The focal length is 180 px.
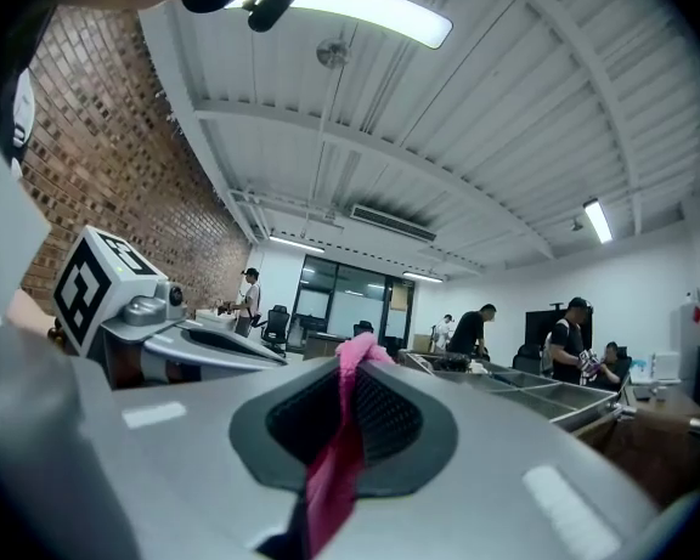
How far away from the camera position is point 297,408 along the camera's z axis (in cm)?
6.9

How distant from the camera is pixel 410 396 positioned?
2.61 inches

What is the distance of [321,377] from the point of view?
8.5 centimetres

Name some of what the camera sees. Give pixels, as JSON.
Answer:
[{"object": "pink strip", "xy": [334, 462]}]

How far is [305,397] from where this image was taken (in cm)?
7.4

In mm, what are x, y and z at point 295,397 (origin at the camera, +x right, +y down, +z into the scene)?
(-22, 49, 69)

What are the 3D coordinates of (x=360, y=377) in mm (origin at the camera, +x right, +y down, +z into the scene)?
(5, 54, 97)

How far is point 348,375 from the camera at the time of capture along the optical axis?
98 millimetres

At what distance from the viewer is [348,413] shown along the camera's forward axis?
0.326 feet

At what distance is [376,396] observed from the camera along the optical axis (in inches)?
3.30

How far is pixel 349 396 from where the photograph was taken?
0.098m
